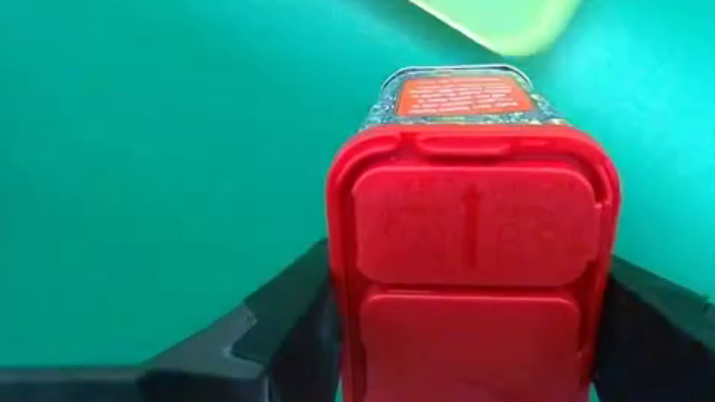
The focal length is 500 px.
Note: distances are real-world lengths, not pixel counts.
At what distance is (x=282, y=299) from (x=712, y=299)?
0.23 meters

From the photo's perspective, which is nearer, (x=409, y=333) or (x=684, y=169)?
(x=409, y=333)

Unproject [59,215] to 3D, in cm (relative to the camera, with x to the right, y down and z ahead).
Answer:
(-17.6, 0.8, 32.0)

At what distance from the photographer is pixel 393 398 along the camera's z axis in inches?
3.61

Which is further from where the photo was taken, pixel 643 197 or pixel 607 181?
pixel 643 197

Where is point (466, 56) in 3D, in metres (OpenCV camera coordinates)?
(0.052, -0.069, 0.235)

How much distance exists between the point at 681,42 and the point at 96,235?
1.078 feet

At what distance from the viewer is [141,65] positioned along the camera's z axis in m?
0.29

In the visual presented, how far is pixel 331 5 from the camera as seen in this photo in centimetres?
24.9

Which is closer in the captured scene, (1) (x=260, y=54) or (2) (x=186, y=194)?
(1) (x=260, y=54)

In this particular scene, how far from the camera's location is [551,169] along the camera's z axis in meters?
0.07

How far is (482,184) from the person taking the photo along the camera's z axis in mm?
74

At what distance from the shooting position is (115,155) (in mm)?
301

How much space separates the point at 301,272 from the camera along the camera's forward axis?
90mm

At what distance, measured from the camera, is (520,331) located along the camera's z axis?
8.2 cm

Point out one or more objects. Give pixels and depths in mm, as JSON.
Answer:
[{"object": "pink lid", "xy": [471, 280], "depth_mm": 80}]
